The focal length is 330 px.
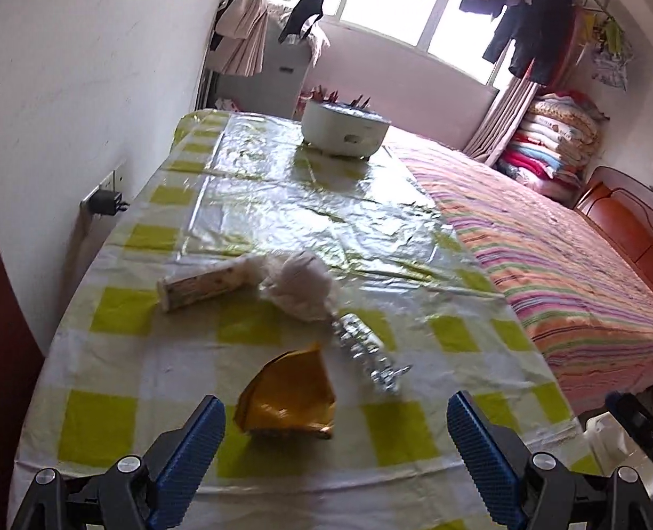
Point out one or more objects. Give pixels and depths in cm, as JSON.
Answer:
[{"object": "socket", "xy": [107, 183], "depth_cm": 64.2}, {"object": "tan paper tube", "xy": [204, 287], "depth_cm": 26.7}, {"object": "crumpled yellow wrapper", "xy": [290, 398], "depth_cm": 19.6}, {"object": "striped cover", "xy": [561, 288], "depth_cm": 57.3}, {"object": "white appliance", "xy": [345, 128], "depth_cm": 70.7}, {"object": "yellow-and-white checked tablecloth", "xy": [390, 485], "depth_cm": 18.6}]

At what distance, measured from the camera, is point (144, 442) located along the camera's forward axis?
6.42 inches

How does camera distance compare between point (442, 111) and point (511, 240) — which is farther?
point (442, 111)

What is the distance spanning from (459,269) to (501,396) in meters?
0.24

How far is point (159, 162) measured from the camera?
107.3cm

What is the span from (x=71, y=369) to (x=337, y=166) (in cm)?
63.9

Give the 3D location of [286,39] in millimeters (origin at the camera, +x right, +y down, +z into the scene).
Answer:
(-244, -1365, 1607)

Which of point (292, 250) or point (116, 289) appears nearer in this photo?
point (116, 289)

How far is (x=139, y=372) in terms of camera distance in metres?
0.20

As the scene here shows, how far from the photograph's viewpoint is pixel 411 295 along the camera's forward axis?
0.38m

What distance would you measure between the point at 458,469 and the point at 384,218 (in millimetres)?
413

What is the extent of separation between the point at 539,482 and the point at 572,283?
796mm

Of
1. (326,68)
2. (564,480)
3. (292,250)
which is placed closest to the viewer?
(564,480)

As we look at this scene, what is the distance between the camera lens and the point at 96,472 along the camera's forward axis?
13.3 cm

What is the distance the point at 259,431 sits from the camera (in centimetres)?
18.4

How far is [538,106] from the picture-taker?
228.8 centimetres

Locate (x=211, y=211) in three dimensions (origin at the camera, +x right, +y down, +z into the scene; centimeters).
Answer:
(-14.9, -7.2, 40.6)

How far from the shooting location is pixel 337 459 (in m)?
0.20
